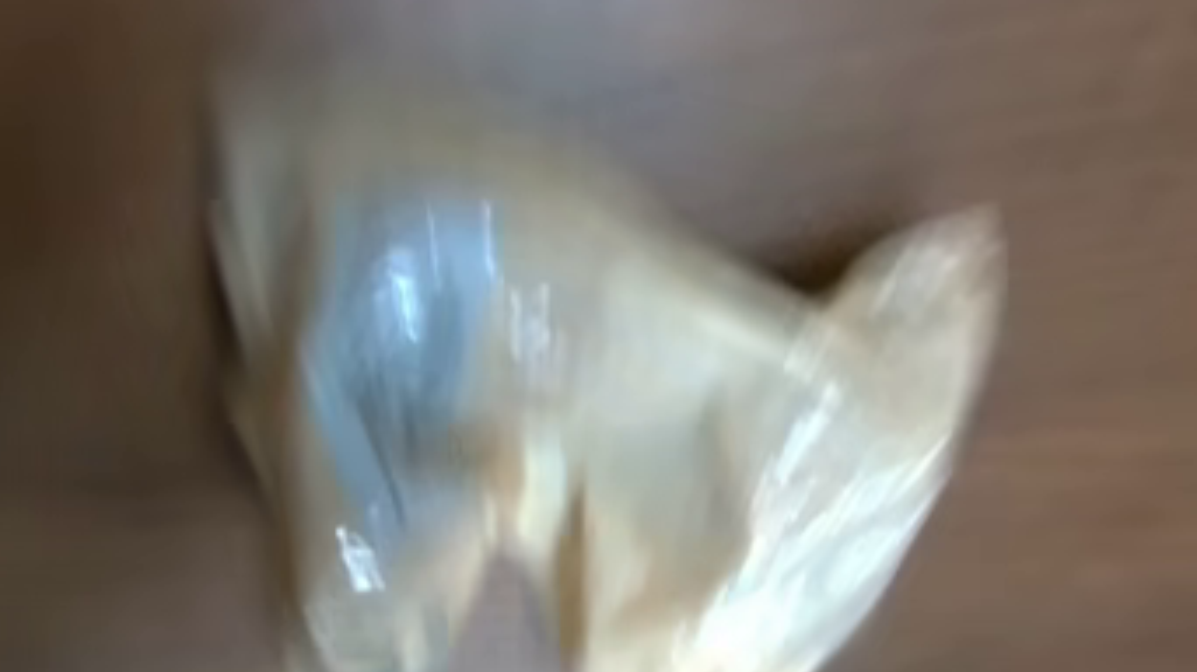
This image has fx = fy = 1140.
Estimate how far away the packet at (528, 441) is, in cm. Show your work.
Physical size ~ 17.7 cm
Edges: (220, 369), (918, 534)
Size in pixels = sqrt((918 - 220)**2 + (534 - 369)**2) = 717 px
Distance from the camera = focal length * physical size / size in pixels = 1140 * 17.7 / 717 = 28.1 cm
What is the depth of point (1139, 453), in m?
0.337
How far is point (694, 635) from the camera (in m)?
0.261
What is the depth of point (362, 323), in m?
0.245
